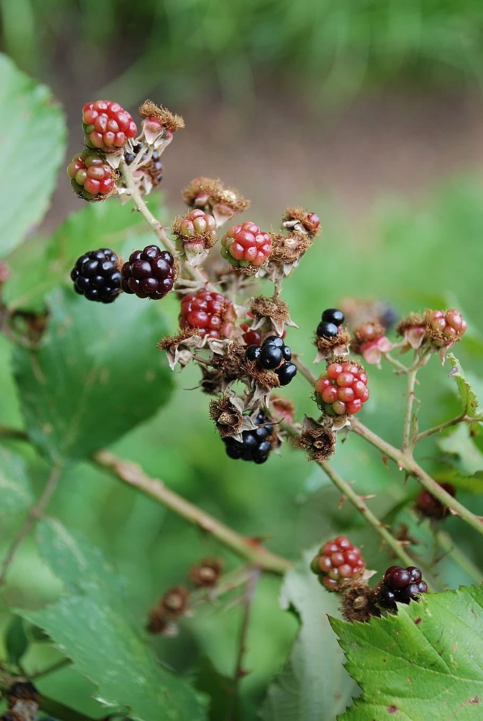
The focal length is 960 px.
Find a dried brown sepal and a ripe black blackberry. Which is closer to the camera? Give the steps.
Dried brown sepal: pixel (213, 194), depth ≈ 24.9 cm
Ripe black blackberry: pixel (149, 273), depth ≈ 22.6 cm
Compare the depths: 22.6 < 24.9
Answer: ripe black blackberry
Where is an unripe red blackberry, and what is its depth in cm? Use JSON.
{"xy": [207, 314], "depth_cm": 23.6}
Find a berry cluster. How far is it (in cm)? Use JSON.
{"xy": [342, 389], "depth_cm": 23.0}
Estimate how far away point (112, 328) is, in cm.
33.2
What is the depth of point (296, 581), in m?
0.301
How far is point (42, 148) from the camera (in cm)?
36.9
